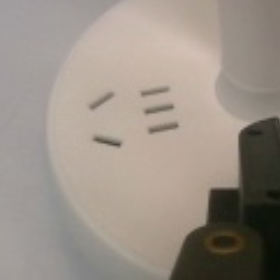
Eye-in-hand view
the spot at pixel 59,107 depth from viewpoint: 13.9 centimeters
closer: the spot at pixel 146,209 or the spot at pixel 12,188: the spot at pixel 146,209
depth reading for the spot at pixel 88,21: 20.3 centimeters
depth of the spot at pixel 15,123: 17.7 centimeters
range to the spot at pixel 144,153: 12.6 centimeters
